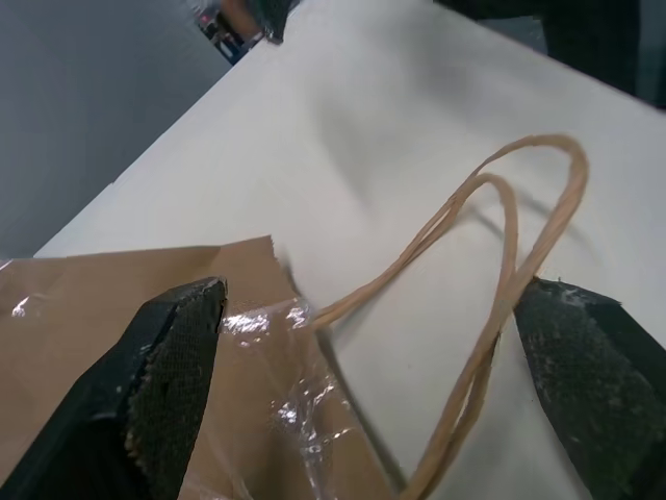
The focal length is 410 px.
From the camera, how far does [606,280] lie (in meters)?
0.105

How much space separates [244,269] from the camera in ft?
0.553

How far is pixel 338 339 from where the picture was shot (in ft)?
0.484

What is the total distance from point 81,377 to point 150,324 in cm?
1.3

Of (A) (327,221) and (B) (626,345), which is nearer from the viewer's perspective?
(B) (626,345)

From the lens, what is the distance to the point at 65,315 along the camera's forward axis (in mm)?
151

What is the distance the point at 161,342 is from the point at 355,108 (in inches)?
8.15

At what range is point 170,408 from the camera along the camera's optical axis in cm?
6.8

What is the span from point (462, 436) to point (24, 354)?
0.484 ft

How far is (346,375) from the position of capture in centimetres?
13.7

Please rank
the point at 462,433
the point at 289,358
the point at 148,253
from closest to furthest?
1. the point at 462,433
2. the point at 289,358
3. the point at 148,253

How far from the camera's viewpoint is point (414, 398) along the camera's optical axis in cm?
11.7

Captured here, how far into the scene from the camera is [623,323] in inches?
2.72

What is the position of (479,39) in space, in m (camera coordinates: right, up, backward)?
(0.075, 0.111, -0.208)

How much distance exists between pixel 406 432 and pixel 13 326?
14.2cm

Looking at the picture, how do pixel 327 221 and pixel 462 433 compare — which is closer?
pixel 462 433

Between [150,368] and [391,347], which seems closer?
[150,368]

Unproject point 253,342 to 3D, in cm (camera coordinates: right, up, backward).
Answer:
(-2.7, -2.9, -13.6)

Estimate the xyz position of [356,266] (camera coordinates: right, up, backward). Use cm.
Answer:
(0.9, -0.5, -16.4)

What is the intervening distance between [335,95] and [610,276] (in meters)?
0.210

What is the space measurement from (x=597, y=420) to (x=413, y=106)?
6.87 inches

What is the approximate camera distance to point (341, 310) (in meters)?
0.144

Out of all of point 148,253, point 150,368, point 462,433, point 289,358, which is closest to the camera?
point 150,368
